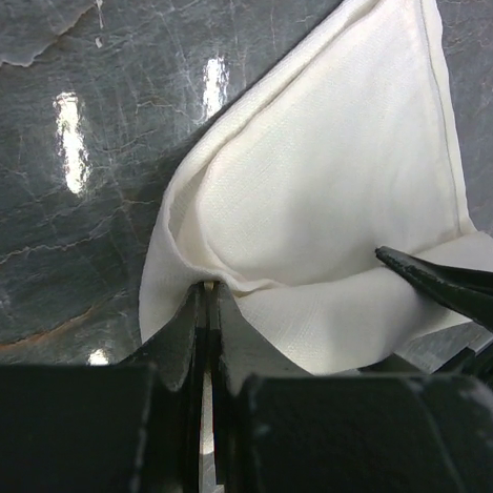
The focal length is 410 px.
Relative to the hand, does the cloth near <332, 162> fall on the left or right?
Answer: right
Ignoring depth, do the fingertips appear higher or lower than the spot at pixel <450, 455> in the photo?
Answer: higher
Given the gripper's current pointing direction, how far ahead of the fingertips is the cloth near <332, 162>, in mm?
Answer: approximately 61 millimeters
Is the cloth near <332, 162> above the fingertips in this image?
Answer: yes
